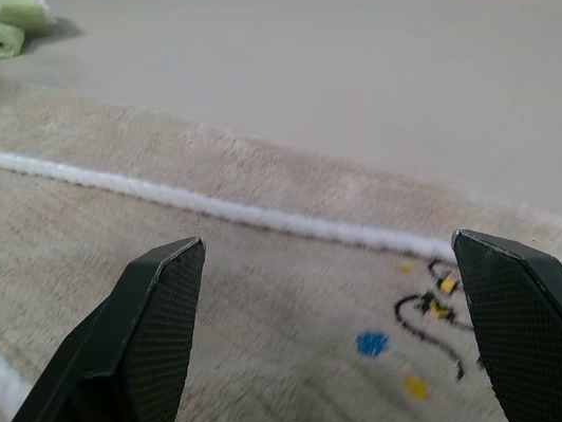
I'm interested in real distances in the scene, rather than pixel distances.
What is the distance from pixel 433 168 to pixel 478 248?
129mm

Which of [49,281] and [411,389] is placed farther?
[49,281]

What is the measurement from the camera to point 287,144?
24.6cm

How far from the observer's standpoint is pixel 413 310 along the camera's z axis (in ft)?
0.472

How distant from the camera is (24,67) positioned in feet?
1.349

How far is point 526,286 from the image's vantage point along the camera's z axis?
2.86 inches

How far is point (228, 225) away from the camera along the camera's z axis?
0.188 meters

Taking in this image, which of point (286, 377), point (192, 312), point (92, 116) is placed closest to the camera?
point (192, 312)

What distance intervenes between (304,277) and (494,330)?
0.084 meters

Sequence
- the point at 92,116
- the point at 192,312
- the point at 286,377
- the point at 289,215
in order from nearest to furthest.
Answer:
the point at 192,312, the point at 286,377, the point at 289,215, the point at 92,116

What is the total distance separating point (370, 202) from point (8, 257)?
16.4cm

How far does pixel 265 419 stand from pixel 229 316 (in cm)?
3.9

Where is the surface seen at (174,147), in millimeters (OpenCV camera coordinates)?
(-59, -36, 238)

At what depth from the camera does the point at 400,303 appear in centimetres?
14.7

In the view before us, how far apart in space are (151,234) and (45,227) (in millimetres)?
55

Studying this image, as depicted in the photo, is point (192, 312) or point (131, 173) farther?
point (131, 173)

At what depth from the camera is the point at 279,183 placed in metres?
0.205

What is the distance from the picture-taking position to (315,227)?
0.582 feet

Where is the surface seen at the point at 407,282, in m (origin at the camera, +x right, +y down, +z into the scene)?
(0.047, 0.027, 0.153)

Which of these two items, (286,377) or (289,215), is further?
(289,215)

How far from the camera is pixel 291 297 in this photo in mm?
154

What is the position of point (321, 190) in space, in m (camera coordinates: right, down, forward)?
(0.020, -0.010, 0.197)

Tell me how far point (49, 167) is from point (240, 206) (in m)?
0.116
